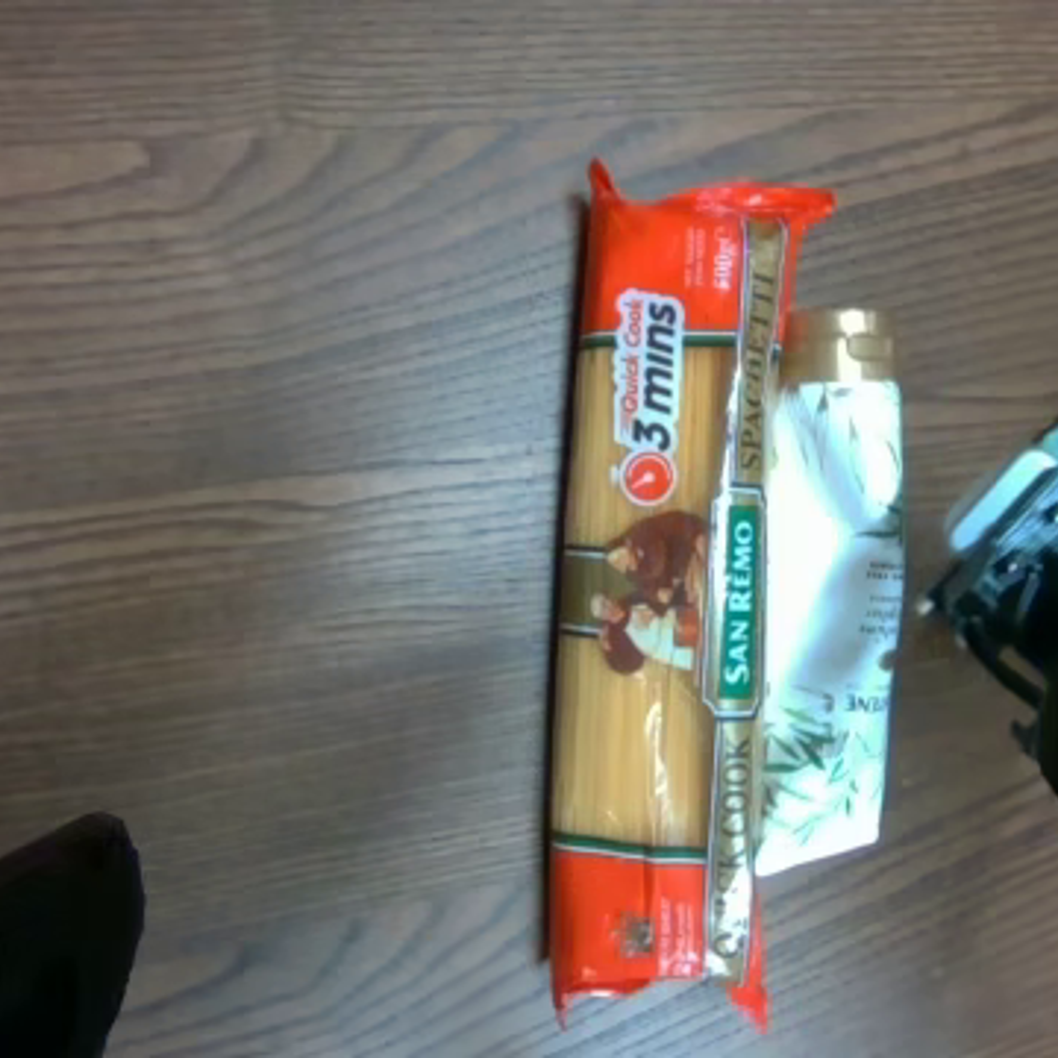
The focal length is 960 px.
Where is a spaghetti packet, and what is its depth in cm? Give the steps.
Position in the image: (689, 251)
Edge pixels: (646, 984), (710, 190)
Span in pixels = sqrt((710 - 646)^2 + (984 - 190)^2) = 797 px
Physical span ≈ 28.3 cm
Depth = focal length * physical span / span in pixels = 960 * 28.3 / 797 = 34.1 cm
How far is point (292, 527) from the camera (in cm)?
34.2
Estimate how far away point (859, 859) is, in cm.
39.6
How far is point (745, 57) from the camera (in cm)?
38.4
